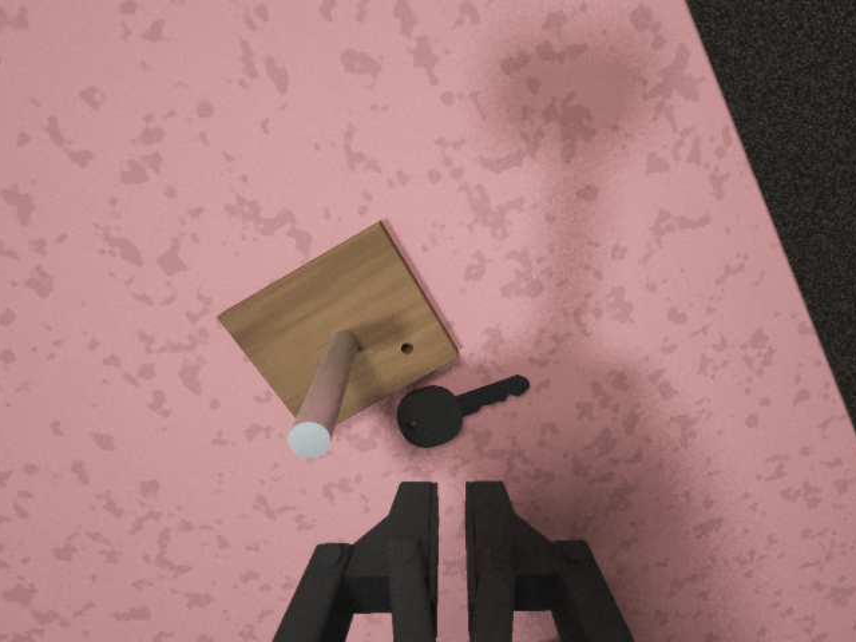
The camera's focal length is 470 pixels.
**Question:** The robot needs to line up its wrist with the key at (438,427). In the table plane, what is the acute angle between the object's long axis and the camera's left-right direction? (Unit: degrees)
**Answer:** 20 degrees

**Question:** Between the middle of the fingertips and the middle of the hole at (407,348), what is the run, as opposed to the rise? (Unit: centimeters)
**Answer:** 2.2 cm

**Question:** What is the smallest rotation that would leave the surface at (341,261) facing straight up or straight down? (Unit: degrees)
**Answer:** 0 degrees

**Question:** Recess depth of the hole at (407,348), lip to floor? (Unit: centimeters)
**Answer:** 0.7 cm

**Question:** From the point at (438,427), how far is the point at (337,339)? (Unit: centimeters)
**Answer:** 5.5 cm

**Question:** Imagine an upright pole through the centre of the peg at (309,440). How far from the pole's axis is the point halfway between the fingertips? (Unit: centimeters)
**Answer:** 3.9 cm

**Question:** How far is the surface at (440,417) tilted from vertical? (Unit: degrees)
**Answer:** 90 degrees

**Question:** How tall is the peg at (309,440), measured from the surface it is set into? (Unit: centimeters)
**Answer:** 6.1 cm

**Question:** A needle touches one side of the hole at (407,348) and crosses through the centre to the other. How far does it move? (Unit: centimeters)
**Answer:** 0.4 cm

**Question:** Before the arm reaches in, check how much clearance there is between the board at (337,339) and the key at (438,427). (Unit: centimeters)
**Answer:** 0.6 cm

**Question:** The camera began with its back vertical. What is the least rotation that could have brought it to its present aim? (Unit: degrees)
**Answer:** 72 degrees

